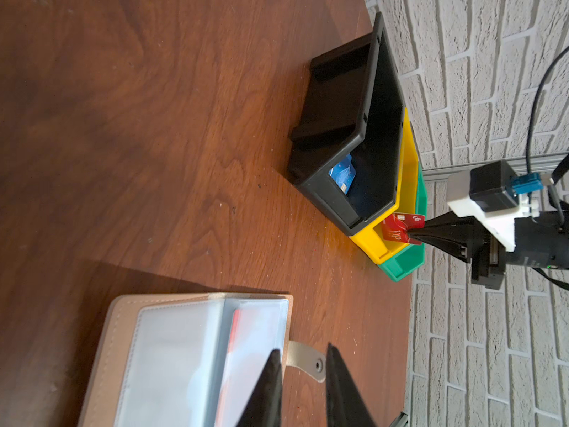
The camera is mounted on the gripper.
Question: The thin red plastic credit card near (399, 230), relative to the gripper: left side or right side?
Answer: right

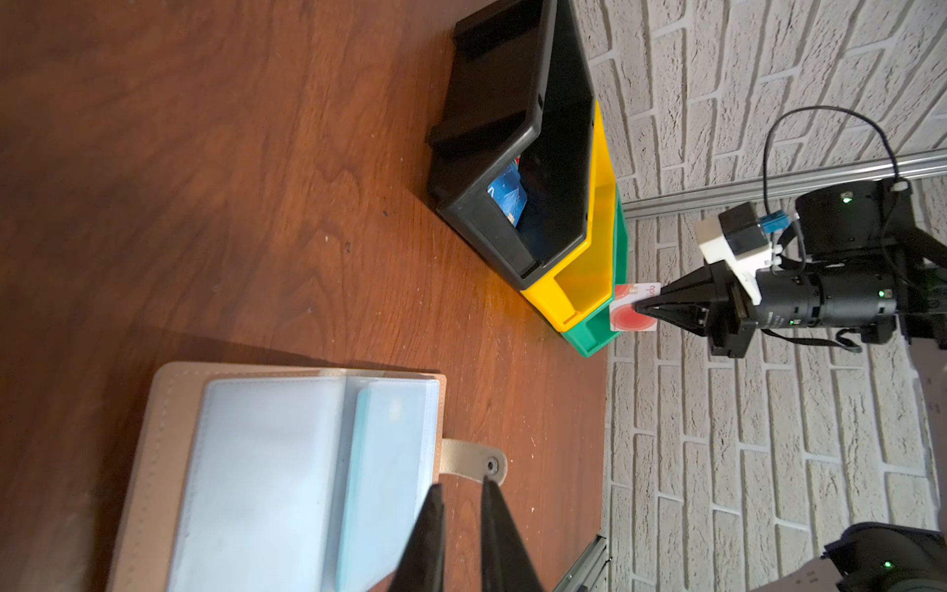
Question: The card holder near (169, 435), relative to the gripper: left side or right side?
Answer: left

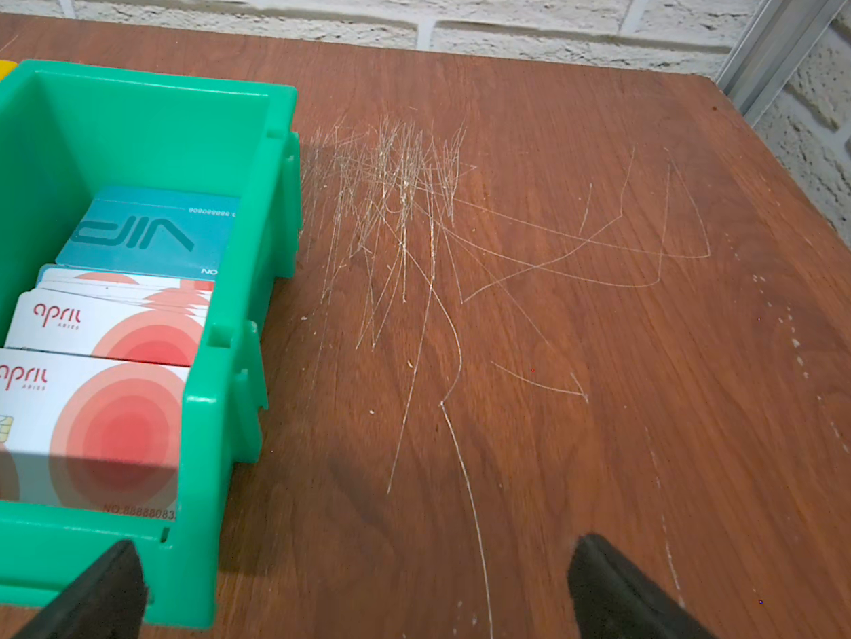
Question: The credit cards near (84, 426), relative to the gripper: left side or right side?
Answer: left

